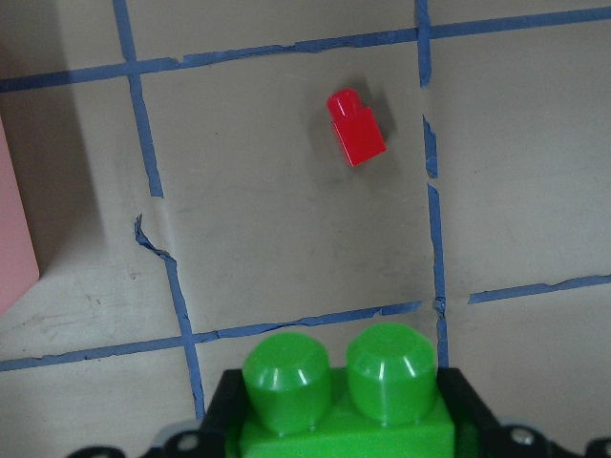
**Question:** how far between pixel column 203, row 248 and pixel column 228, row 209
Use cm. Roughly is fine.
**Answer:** 4 centimeters

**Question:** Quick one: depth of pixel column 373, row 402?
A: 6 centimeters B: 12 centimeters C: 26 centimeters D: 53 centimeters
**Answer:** B

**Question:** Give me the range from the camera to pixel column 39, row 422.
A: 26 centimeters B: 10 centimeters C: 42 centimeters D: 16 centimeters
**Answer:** C

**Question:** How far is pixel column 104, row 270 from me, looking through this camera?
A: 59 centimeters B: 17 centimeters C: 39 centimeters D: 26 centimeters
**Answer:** C

